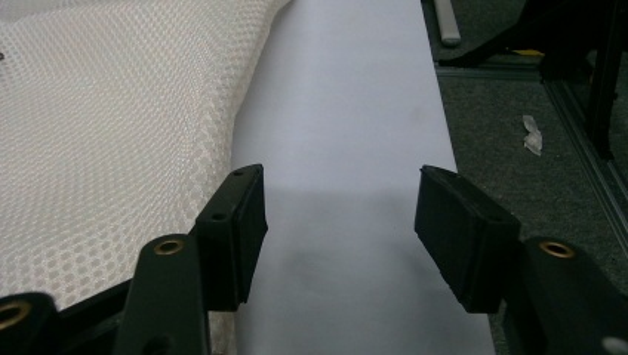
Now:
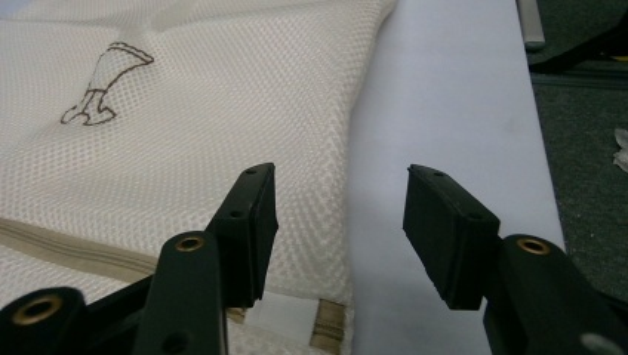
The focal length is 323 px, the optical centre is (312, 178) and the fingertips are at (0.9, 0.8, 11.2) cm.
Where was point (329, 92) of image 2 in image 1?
[204, 86]
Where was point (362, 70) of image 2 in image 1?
[248, 60]
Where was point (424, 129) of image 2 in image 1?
[327, 122]
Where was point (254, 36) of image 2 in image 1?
[127, 25]
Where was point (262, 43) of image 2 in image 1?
[138, 33]
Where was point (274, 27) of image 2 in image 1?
[151, 14]
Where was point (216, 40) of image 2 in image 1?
[83, 31]
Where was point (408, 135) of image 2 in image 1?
[309, 129]
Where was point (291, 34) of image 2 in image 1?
[169, 22]
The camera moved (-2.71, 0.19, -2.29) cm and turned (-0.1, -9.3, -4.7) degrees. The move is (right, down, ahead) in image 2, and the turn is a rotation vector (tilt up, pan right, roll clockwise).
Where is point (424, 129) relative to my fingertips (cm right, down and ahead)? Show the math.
Same point in image 1: (327, 122)
Lens distortion: small
Corrected for the turn = (327, 122) rotated by (0.1, 9.3, 4.7) degrees = (385, 124)
Disparity in x = 385 - 424 = -39 px
Pixels from centre = 385 - 312 = 73 px
Depth = (focal length * move right - pixels from centre * move ahead) / disparity = (323 * (-2.71) - 73 * (-2.29)) / (-39) = (-875.33 - (-167.17)) / (-39) = -708.16 / (-39) = 18.2 cm
Right of the camera = (x - centre x) * depth / focal length = (424 - 312) * 18.2 / 323 = 6.3 cm
Down from the camera = (y - centre y) * depth / focal length = (129 - 178) * 18.2 / 323 = -2.8 cm
From the fingertips = (right, down, depth) - fingertips = (6.3, -2.8, 18.2) - (0.9, 0.8, 11.2) = (5.4, -3.6, 7.0) cm
Between the fingers? no
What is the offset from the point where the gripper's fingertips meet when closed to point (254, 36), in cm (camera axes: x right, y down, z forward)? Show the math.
Same point in image 1: (127, 25)
Lens distortion: small
Corrected for the turn = (127, 25) rotated by (0.1, 9.3, 4.7) degrees = (203, 24)
Disparity in x = 203 - 254 = -51 px
Pixels from centre = 203 - 312 = -109 px
Depth = (focal length * move right - pixels from centre * move ahead) / disparity = (323 * (-2.71) - (-109) * (-2.29)) / (-51) = (-875.33 - 249.61) / (-51) = -1124.94 / (-51) = 22.1 cm
Right of the camera = (x - centre x) * depth / focal length = (254 - 312) * 22.1 / 323 = -4.0 cm
Down from the camera = (y - centre y) * depth / focal length = (36 - 178) * 22.1 / 323 = -9.7 cm
From the fingertips = (right, down, depth) - fingertips = (-4.0, -9.7, 22.1) - (0.9, 0.8, 11.2) = (-4.9, -10.5, 10.9) cm
Between the fingers? no
